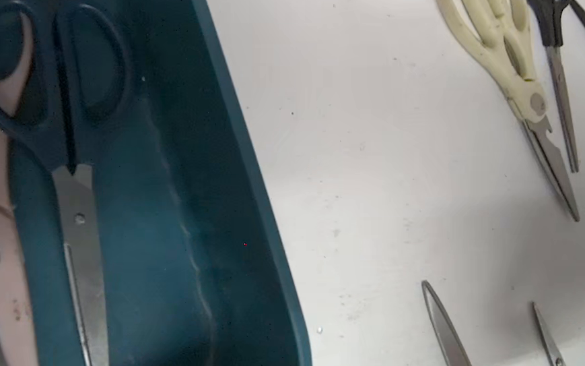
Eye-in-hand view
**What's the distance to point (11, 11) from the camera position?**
The depth is 177 mm.

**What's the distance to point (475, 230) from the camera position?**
The depth is 313 mm.

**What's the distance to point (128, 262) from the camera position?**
The depth is 197 mm.

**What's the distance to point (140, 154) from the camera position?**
The depth is 201 mm.

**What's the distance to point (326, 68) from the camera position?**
The depth is 266 mm.

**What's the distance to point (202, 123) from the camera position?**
The depth is 176 mm.

